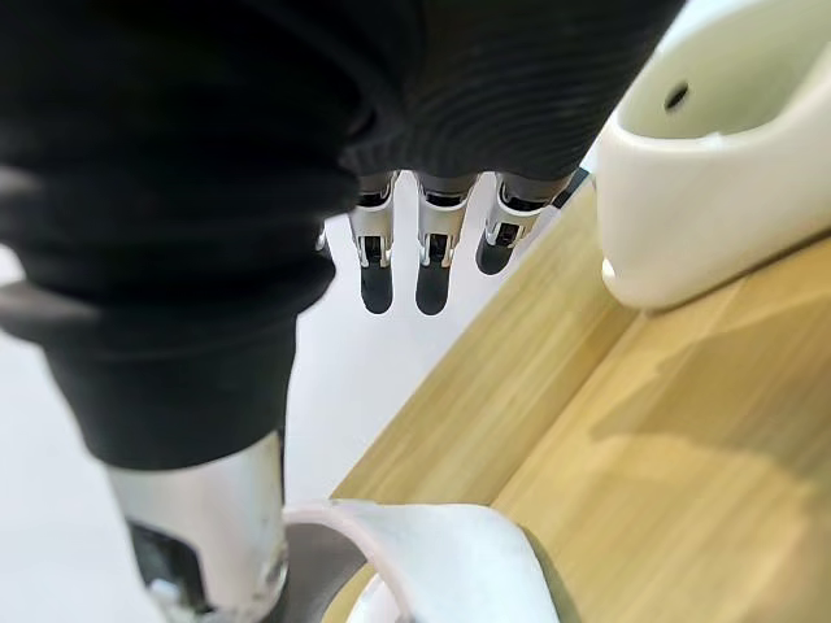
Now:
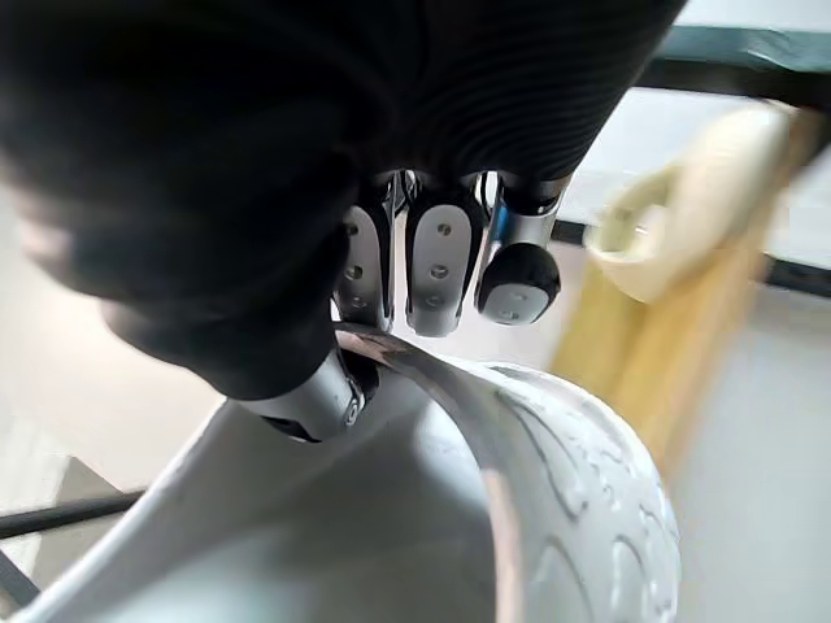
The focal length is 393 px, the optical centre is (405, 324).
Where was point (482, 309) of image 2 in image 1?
moved
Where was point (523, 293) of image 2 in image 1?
moved
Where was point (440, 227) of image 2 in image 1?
moved
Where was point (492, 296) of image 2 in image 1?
moved
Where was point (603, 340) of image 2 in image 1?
[532, 382]
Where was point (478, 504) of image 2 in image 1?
out of view
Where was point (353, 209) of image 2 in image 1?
moved
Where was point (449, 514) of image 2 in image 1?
out of view
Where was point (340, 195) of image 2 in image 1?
on the gripper
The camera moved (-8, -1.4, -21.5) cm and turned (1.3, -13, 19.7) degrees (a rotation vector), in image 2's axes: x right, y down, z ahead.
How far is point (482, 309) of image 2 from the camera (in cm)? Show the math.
Match in image 1: it moved, so can't triangulate
Depth by eye ≈ 12.6 cm
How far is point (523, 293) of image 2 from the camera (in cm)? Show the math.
Match in image 1: it moved, so can't triangulate
Depth by eye ≈ 11.5 cm
